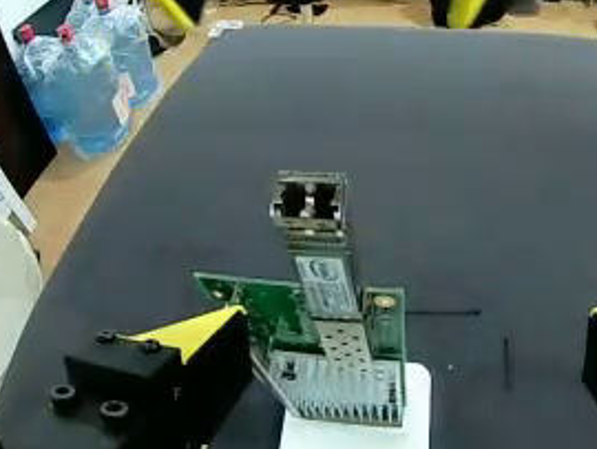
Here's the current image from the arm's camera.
Ranking the surface at (x=562, y=12) and the surface at (x=458, y=76) by depth, the farther comes out as the surface at (x=562, y=12).
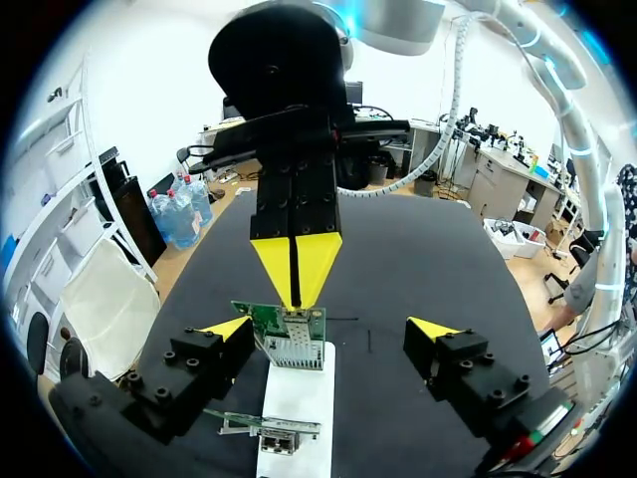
Ranking the surface at (x=222, y=282) and the surface at (x=406, y=111) by depth, the farther comes out as the surface at (x=406, y=111).
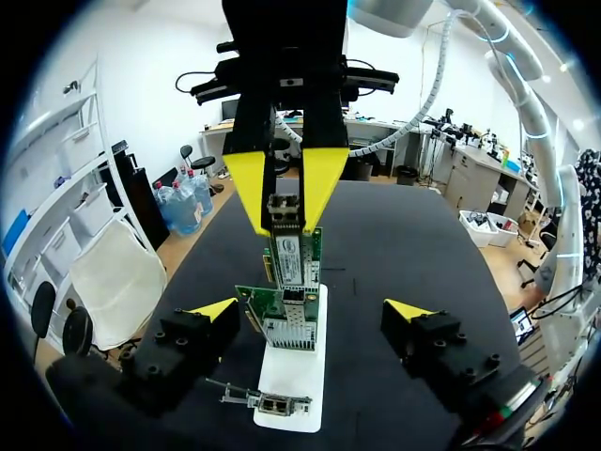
Ranking the surface at (x=394, y=147) and the surface at (x=469, y=171) by depth, the farther comes out as the surface at (x=394, y=147).
